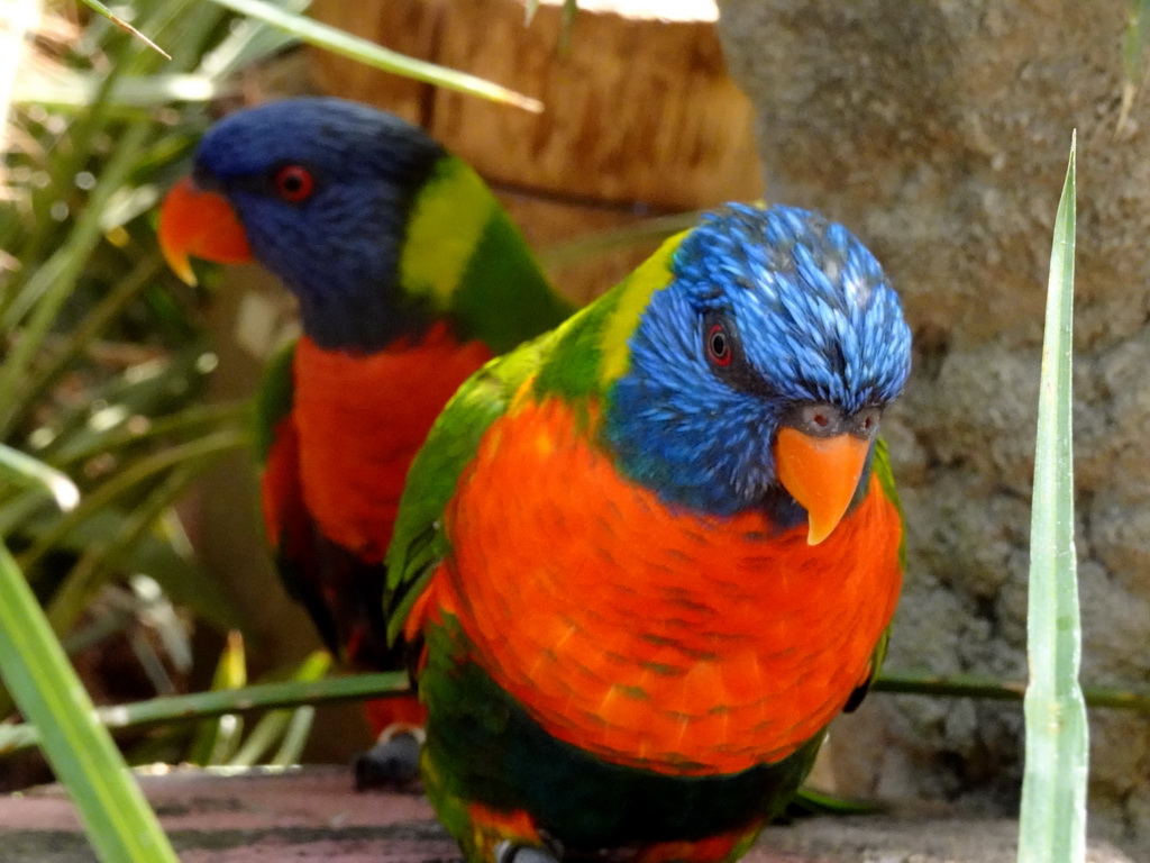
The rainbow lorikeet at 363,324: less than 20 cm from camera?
No
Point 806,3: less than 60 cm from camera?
Yes
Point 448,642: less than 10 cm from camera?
No
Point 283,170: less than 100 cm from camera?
Yes
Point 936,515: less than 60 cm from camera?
Yes
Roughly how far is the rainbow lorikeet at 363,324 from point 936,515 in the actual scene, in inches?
5.4 in
